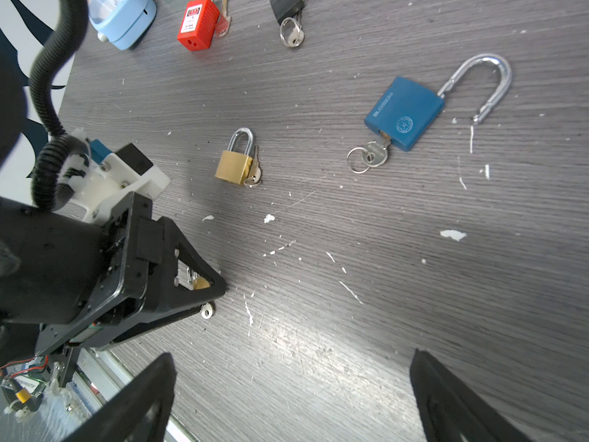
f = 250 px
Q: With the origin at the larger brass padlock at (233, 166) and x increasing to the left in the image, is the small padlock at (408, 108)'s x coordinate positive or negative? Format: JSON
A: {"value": "negative"}
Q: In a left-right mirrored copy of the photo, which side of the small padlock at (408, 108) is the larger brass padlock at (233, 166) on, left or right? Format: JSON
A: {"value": "right"}
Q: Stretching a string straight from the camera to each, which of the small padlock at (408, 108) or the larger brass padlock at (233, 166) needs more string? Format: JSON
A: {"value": "the larger brass padlock"}
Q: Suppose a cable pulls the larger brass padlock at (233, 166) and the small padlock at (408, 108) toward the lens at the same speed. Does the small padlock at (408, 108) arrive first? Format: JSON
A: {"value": "yes"}
